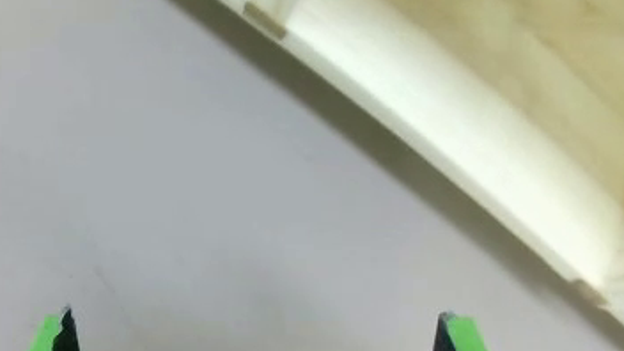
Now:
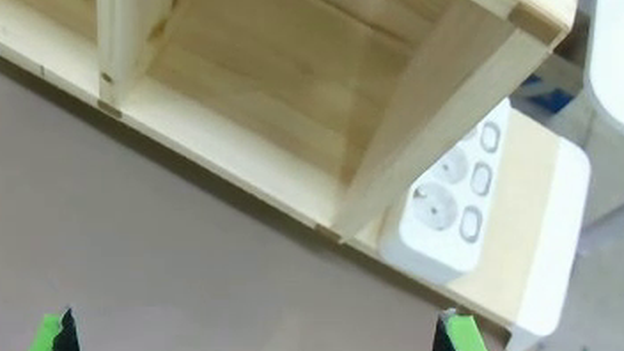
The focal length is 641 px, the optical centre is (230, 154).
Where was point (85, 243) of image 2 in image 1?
[186, 241]
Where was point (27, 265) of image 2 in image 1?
[82, 267]
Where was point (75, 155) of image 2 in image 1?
[183, 81]
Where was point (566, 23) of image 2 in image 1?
out of view
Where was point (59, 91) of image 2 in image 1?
out of view
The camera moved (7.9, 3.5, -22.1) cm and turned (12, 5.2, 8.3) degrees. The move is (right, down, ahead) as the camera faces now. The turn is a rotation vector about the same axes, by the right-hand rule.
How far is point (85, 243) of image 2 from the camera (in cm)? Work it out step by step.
Same point in image 1: (186, 241)
Lens distortion: small
Without the rotation = (186, 241) rotated by (-12, -5.2, -8.3) degrees = (147, 395)
Disparity in y = 395 - 243 = 152 px
Pixels from centre = 395 - 154 = 241 px
Depth = (focal length * move down - pixels from centre * move ahead) / disparity = (641 * 3.5 - 241 * (-22.1)) / 152 = (2243.5 - (-5326.1)) / 152 = 7569.6 / 152 = 49.8 cm
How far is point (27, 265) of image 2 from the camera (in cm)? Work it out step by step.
Same point in image 1: (82, 267)
Lens distortion: too large to triangulate
Depth by eye: about 48.5 cm
